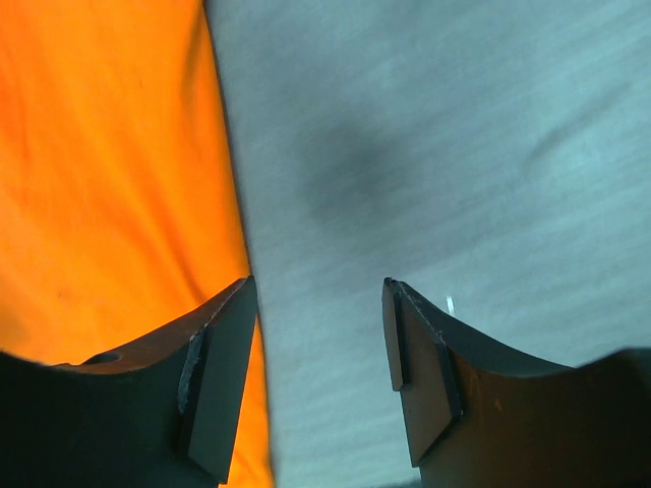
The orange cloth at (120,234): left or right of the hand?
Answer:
left
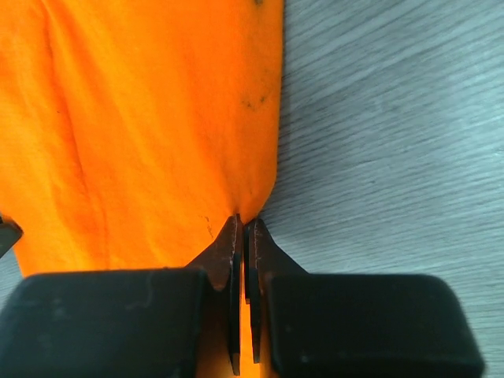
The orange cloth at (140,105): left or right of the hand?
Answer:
left
